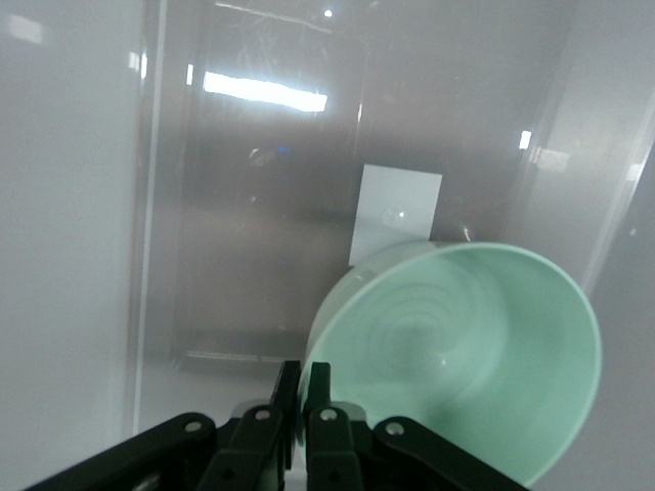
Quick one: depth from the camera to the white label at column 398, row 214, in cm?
17.7 centimeters

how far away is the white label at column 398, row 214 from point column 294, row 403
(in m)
0.091 meters

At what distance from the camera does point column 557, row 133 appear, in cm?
17.4 centimeters

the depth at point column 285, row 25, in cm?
15.3 centimeters

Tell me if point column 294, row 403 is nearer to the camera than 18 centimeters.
Yep

